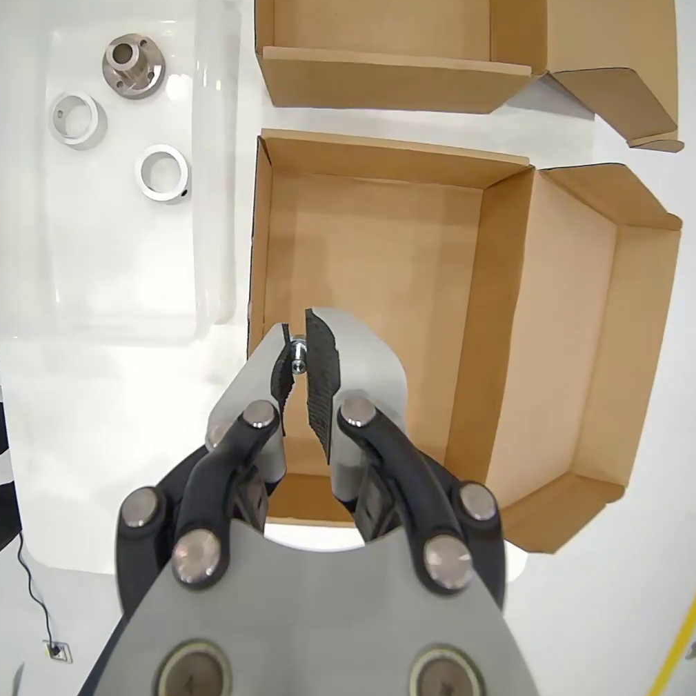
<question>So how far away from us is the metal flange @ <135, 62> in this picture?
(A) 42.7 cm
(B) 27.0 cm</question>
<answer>B</answer>
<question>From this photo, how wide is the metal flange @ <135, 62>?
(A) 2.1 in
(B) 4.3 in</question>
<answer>A</answer>
